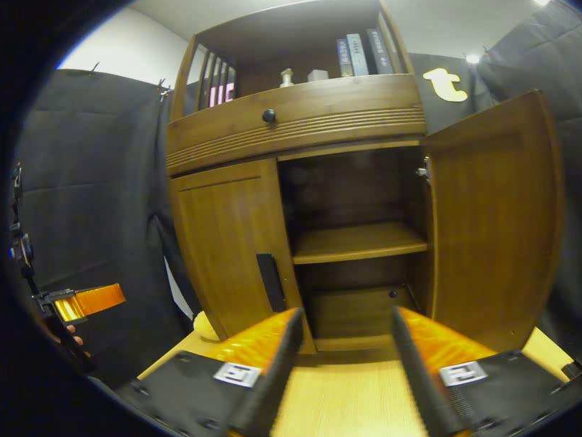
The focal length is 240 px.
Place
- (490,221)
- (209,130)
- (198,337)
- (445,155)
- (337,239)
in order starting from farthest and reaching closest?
(198,337)
(337,239)
(209,130)
(445,155)
(490,221)

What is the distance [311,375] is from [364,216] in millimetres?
581

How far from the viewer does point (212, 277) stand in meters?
0.490

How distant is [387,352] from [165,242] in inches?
48.67

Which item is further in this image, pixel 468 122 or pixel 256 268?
pixel 256 268

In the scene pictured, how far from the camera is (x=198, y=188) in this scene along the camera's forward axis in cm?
45.0

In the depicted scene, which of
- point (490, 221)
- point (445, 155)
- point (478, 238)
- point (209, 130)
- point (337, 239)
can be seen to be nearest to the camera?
point (490, 221)

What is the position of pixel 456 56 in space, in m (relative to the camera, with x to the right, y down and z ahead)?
(0.855, -1.085, 0.726)

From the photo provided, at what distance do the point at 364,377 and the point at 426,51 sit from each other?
1.670m

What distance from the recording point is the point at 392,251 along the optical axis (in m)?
0.393

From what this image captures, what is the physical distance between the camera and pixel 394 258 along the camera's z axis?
2.369ft

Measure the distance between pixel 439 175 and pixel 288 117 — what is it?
0.287m

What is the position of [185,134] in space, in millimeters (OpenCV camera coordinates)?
(-246, -203, 440)

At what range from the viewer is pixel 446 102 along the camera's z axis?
0.757 metres

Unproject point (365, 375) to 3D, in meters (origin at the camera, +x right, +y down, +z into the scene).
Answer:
(0.157, 0.465, 0.437)

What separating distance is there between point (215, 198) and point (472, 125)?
448 millimetres

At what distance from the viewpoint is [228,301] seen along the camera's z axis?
49.8 centimetres

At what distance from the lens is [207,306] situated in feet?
1.699

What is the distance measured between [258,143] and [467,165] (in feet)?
1.140

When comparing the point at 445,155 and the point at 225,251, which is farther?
the point at 225,251

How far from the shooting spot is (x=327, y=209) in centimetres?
74.3

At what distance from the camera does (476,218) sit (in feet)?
0.664

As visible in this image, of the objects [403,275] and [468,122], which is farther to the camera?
[403,275]
